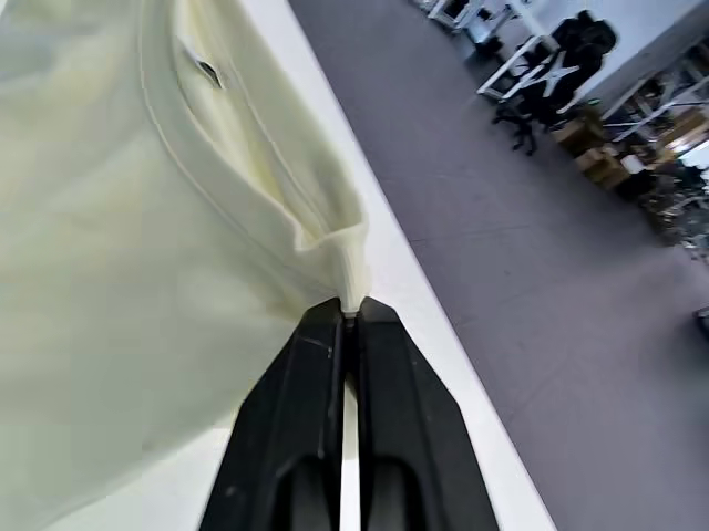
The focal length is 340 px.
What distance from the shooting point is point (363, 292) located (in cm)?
8.5

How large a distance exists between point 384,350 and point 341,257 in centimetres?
2.9

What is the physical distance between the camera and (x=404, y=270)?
40.1cm

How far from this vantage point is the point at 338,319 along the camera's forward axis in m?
0.08

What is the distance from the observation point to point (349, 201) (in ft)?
0.32

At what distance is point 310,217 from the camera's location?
0.340 feet

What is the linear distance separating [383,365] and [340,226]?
0.05 meters

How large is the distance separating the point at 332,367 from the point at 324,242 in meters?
0.04

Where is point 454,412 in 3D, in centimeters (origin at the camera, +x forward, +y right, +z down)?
(6.1, 1.8, 2.3)

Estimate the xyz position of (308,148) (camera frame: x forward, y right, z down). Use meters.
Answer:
(0.108, -0.015, -0.043)

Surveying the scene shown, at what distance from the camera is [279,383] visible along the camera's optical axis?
63mm

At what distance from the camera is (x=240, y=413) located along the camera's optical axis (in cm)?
6.0

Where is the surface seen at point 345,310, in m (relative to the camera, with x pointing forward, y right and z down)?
(0.083, -0.002, 0.007)

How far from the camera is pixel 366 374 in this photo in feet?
0.21

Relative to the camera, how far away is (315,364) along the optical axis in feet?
0.21
